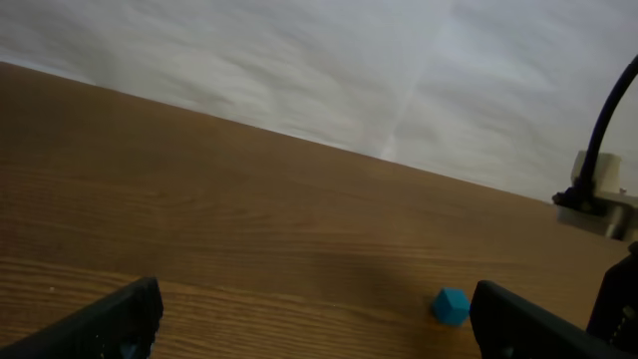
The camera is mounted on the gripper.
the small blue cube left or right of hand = right
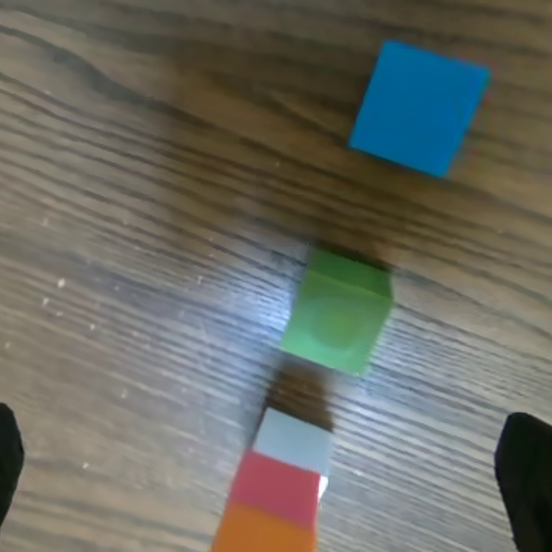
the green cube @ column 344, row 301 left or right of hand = right
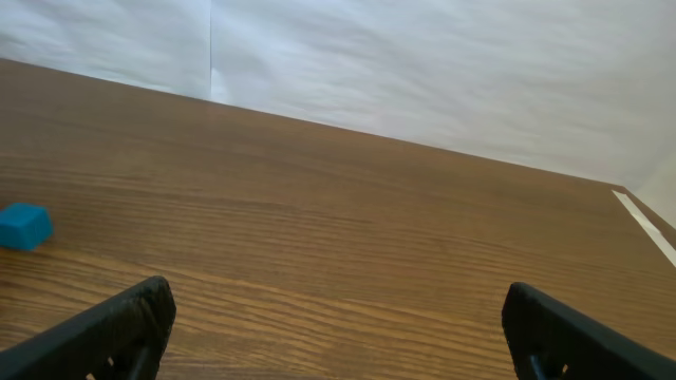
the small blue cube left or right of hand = left
